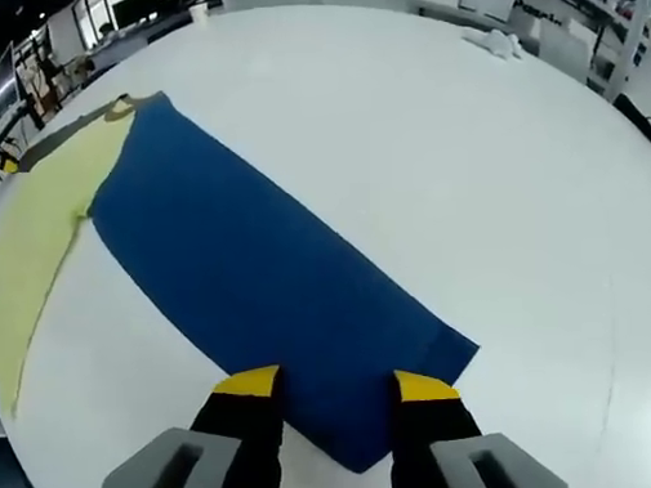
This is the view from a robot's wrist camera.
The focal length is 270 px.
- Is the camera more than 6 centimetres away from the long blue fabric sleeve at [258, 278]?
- Yes.
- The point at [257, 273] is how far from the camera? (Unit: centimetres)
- Approximately 15 centimetres.
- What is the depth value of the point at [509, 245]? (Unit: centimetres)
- Approximately 15 centimetres.
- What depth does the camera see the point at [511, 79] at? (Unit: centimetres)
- Approximately 32 centimetres.
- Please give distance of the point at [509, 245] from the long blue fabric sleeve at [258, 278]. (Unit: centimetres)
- Approximately 16 centimetres.
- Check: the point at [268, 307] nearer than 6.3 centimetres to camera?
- No.
